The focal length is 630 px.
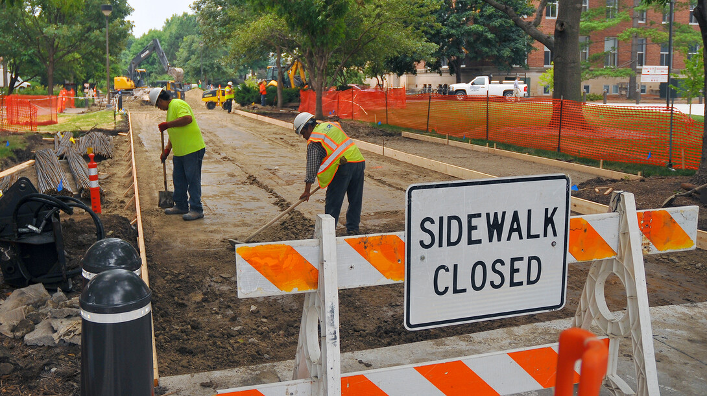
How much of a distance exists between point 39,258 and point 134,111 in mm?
32074

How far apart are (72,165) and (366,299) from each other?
860 centimetres

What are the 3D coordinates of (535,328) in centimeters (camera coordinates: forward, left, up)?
(508, -146, -105)

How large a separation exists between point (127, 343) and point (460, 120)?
59.1 ft

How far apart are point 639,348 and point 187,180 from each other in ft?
23.9

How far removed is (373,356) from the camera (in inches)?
180

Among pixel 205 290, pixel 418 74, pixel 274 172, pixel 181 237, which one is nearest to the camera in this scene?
pixel 205 290

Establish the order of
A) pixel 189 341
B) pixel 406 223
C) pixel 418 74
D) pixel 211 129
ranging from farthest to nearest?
pixel 418 74 → pixel 211 129 → pixel 189 341 → pixel 406 223

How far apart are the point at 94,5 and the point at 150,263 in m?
41.6

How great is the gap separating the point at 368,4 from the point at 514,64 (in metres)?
27.8

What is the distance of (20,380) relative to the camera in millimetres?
4109

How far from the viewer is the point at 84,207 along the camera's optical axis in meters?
5.74

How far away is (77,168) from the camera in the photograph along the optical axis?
12156 mm

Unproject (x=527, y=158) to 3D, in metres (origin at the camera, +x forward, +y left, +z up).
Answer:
(15.02, -4.13, 0.94)

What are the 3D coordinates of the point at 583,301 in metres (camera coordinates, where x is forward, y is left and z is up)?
(3.83, -1.39, -0.63)

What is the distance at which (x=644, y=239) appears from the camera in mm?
3518

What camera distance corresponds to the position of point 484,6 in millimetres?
46531

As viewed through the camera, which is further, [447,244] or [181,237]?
[181,237]

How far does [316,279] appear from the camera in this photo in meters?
2.97

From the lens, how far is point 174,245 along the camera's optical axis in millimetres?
7875

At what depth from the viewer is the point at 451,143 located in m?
18.2

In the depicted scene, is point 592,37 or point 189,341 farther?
point 592,37

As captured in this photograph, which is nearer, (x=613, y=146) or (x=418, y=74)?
(x=613, y=146)
